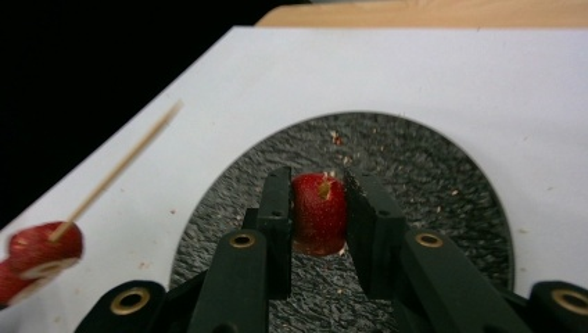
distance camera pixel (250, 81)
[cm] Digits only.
38.7
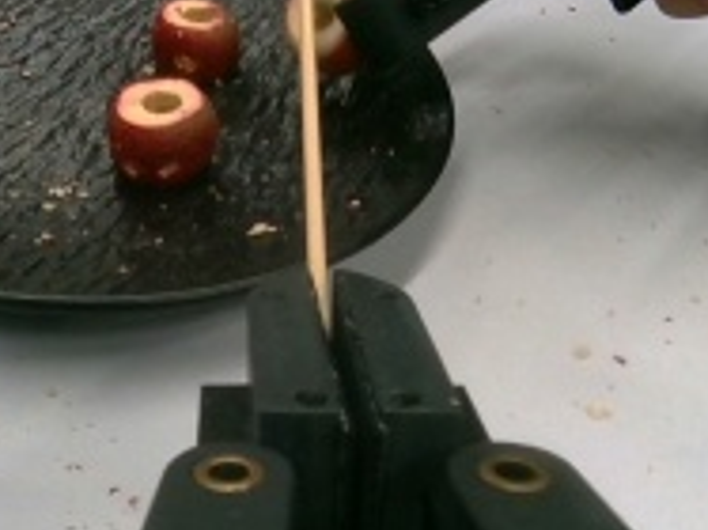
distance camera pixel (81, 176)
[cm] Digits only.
21.7
